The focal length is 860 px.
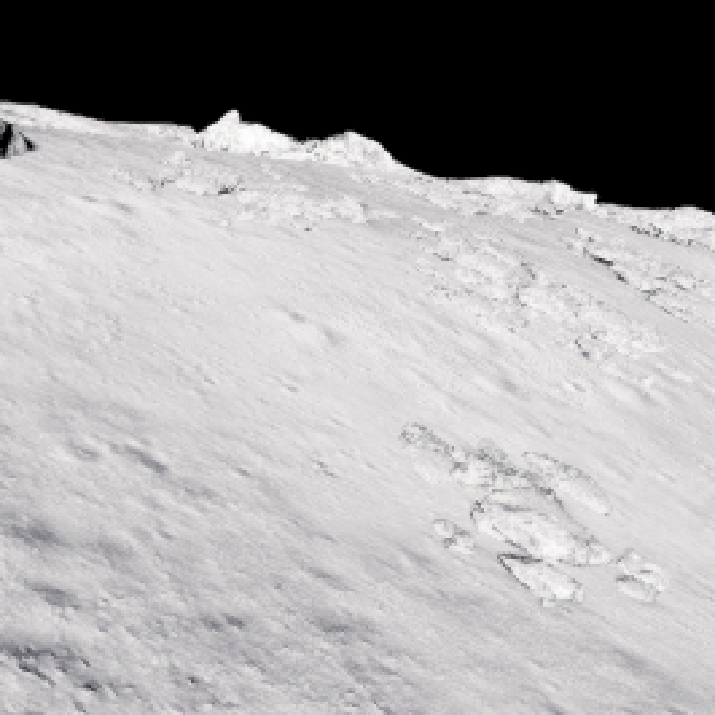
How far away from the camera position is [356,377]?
2012cm

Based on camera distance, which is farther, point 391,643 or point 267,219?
point 267,219

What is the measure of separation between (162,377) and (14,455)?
4.65 meters

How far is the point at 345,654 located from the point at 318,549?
7.57ft

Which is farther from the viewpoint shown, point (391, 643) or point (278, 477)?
point (278, 477)

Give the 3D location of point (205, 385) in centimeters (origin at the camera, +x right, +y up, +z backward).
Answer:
(-315, -53, -1748)

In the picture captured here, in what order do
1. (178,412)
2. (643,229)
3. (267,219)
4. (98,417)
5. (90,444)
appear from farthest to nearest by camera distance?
(643,229), (267,219), (178,412), (98,417), (90,444)

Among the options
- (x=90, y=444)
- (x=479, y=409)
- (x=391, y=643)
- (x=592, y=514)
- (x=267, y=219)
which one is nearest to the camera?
(x=391, y=643)

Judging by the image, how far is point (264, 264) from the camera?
2491 cm

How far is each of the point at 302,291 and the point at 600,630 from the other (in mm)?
12645

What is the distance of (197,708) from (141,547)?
116 inches

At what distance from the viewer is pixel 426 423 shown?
19.2 meters

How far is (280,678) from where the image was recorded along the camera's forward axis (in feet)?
34.2

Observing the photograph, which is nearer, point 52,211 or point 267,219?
point 52,211

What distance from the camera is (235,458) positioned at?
1523cm

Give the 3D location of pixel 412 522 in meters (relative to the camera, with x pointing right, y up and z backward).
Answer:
(0.90, -2.81, -15.31)

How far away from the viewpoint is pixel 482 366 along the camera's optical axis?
22945mm

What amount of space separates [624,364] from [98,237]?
15752 millimetres

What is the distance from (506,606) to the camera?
545 inches

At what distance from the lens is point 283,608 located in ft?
38.5

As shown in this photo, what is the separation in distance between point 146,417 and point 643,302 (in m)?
22.9

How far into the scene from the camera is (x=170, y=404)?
16.3 meters

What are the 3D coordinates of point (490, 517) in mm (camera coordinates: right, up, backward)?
(2318, -2799, -15877)
